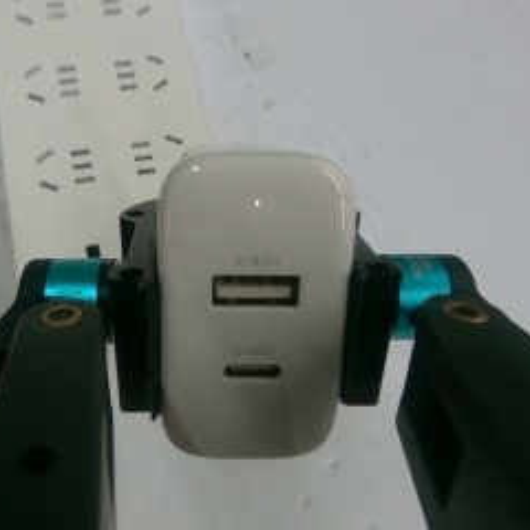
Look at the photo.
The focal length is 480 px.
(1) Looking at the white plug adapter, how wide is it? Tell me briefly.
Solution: My estimate is 3.5 centimetres.
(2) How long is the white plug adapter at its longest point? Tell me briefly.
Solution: Roughly 6.0 centimetres at its longest.
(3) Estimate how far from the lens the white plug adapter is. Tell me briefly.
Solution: 8.7 centimetres, roughly.
